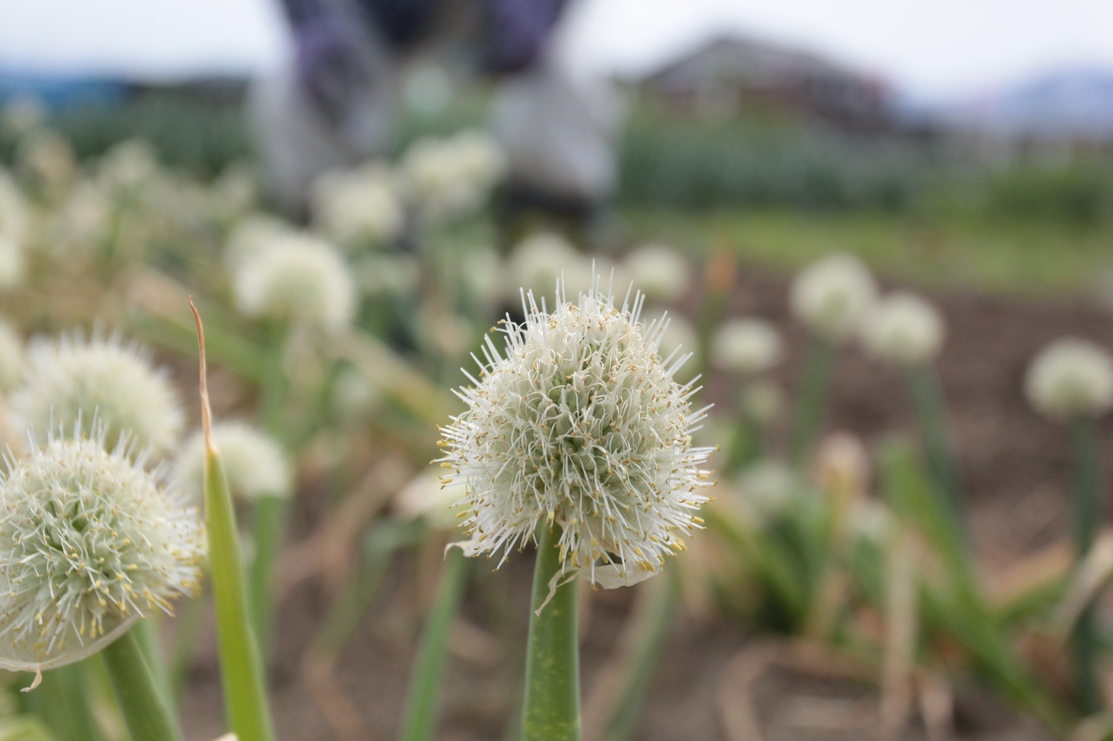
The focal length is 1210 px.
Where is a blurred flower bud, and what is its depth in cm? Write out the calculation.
Location: (904, 329)
Endpoints: (863, 324), (943, 336)
Apparent size = sqrt((943 - 863)^2 + (336 - 324)^2) = 81 px
Actual size ≈ 4.5 cm
Depth = focal length * actual size / apparent size = 1210 * 4.5 / 81 = 67.2 cm
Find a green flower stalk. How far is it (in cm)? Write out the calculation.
Location: (915, 357)
Endpoints: (893, 295), (966, 539)
Apparent size = sqrt((966 - 893)^2 + (539 - 295)^2) = 255 px
Actual size ≈ 14.2 cm
Depth = focal length * actual size / apparent size = 1210 * 14.2 / 255 = 67.4 cm
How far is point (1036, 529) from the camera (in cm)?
78.4
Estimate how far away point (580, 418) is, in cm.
31.1
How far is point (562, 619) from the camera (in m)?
0.313
